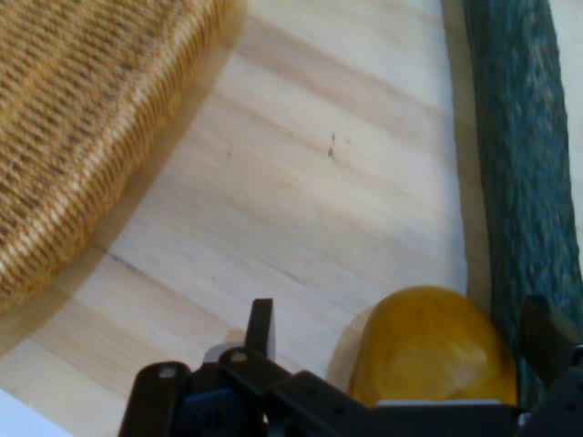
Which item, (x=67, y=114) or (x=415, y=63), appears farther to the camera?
(x=415, y=63)

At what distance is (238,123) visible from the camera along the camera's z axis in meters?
0.274

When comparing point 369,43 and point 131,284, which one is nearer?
point 131,284

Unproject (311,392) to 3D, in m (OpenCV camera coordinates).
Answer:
(0.004, 0.035, 0.109)

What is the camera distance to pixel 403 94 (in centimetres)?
28.1

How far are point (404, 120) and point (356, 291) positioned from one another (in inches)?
3.62

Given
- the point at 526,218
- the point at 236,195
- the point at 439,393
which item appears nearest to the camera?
the point at 439,393

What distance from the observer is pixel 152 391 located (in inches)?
4.50

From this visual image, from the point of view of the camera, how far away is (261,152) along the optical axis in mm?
268

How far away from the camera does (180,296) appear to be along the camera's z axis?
241 millimetres

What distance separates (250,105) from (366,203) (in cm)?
7.7

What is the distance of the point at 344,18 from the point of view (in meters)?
0.297

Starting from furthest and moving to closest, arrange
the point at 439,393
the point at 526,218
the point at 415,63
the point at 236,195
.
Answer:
the point at 415,63, the point at 236,195, the point at 526,218, the point at 439,393

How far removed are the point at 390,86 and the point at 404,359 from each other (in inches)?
5.86

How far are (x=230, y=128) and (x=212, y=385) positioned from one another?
0.560 ft

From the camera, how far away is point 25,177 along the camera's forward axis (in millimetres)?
251

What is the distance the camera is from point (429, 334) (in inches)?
7.54

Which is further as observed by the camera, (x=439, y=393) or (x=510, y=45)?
(x=510, y=45)

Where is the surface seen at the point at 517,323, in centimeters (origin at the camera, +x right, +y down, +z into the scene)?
(8.9, 4.2, 22.0)

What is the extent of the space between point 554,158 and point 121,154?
0.178m

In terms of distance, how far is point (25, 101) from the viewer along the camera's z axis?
0.265 m

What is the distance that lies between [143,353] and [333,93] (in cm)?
15.4

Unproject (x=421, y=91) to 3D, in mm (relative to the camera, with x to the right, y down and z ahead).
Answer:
(66, -65, 282)
